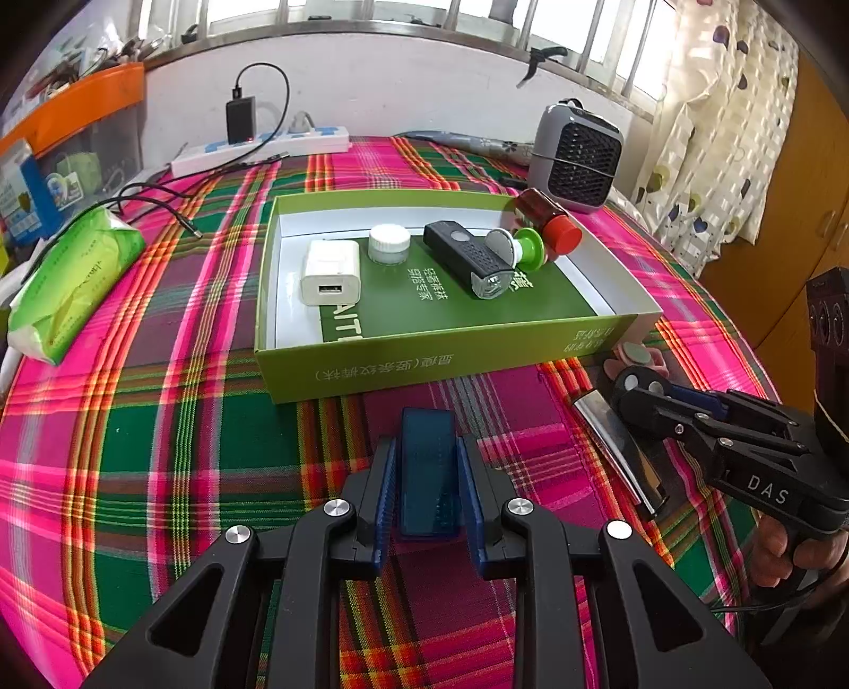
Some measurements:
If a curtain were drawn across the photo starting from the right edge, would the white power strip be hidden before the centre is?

no

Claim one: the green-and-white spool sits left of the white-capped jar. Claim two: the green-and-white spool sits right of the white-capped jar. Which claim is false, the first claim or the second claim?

the first claim

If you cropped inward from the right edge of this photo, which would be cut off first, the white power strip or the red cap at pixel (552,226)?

the red cap

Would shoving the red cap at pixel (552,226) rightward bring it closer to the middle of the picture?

no

